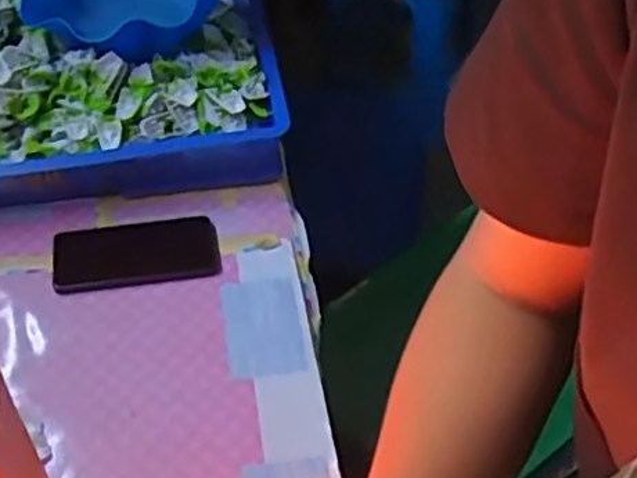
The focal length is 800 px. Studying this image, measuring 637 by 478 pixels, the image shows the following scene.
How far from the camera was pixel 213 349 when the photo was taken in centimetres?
72.6

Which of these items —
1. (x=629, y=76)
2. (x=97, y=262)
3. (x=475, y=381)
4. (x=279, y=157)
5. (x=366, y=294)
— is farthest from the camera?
(x=366, y=294)

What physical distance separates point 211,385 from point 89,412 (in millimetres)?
108

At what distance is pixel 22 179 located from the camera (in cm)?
77.5

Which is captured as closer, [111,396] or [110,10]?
[111,396]

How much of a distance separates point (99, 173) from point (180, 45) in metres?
0.18

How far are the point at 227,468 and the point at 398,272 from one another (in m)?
0.69

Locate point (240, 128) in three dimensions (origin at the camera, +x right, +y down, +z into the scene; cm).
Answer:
(-8.1, -11.4, 82.5)

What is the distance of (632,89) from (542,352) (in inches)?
7.55

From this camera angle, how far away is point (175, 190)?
2.823 feet

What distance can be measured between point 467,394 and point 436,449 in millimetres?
30

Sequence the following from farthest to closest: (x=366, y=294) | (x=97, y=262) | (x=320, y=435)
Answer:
(x=366, y=294)
(x=97, y=262)
(x=320, y=435)

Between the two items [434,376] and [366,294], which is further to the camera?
[366,294]

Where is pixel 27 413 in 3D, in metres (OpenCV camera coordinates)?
(-0.248, 0.149, 0.663)

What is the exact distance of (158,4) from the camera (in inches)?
36.87

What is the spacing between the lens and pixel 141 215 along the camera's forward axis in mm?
831

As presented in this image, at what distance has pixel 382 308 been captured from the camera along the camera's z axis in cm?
125.5

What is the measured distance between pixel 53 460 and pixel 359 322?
659mm

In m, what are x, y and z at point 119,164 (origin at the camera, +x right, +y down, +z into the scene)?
(-0.199, -0.075, 0.790)

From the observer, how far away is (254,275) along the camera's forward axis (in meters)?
0.79

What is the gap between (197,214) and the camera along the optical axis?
83.9cm

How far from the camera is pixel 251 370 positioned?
2.349 ft
